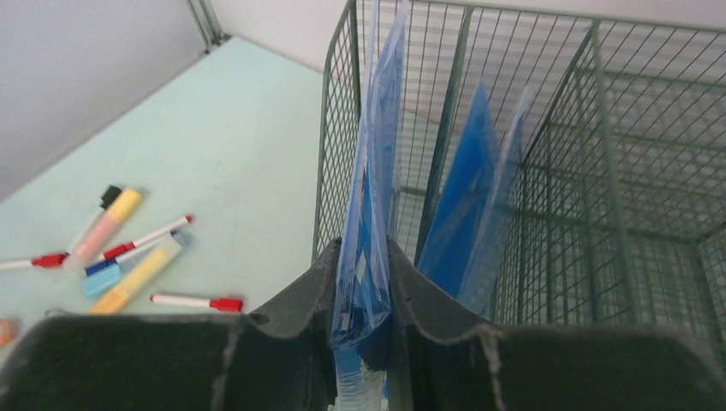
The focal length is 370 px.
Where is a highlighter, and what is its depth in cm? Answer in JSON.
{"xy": [124, 205], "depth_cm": 46.9}
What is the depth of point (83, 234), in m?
0.458
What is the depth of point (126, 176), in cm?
51.4
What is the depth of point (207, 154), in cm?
53.0
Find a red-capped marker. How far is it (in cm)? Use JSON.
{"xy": [223, 304], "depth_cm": 40.0}
